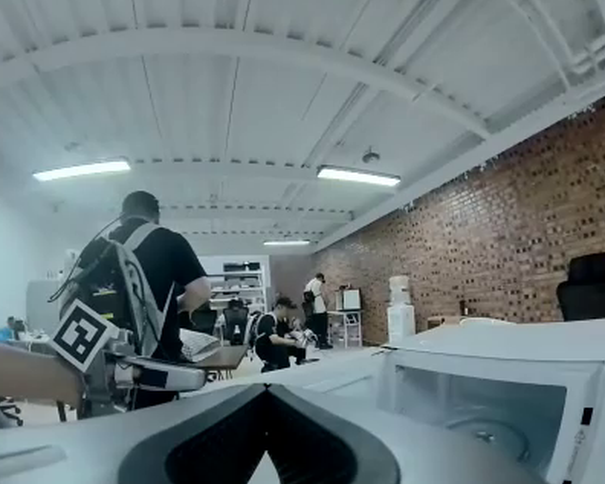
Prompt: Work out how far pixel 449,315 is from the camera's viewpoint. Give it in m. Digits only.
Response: 2.881

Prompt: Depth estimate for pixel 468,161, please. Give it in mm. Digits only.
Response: 2728

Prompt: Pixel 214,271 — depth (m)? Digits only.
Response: 4.285

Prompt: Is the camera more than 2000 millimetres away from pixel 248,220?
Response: Yes

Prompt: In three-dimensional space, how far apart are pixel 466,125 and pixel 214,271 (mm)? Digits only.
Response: 4516

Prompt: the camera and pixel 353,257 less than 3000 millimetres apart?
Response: No

